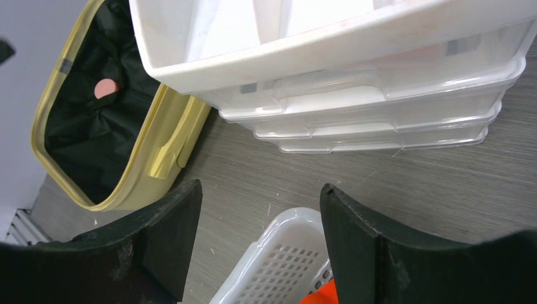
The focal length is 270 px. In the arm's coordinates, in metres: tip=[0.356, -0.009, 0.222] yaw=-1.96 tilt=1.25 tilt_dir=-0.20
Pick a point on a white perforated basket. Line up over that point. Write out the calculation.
White perforated basket: pixel (282, 270)
Spot straight below the gripper: (347, 220)
Error right in the image ≈ -0.058 m
Error up in the image ≈ -0.053 m
Image right, in the arm's axes = (cos(yaw), sin(yaw)) = (cos(-1.96), sin(-1.96)) = (-0.379, -0.925)
Image up, in the arm's axes = (-sin(yaw), cos(yaw)) = (0.925, -0.379)
Move = error right × image right + error up × image up = -0.058 × (-0.379, -0.925) + (-0.053) × (0.925, -0.379) = (-0.027, 0.074) m
Goal = tip + move = (0.356, -0.009) + (-0.027, 0.074) = (0.329, 0.065) m
Distance to move = √((-0.027)² + 0.074²) = 0.079 m
Lined up to begin with (within 0.02 m)? 0.079 ≥ 0.02, so no
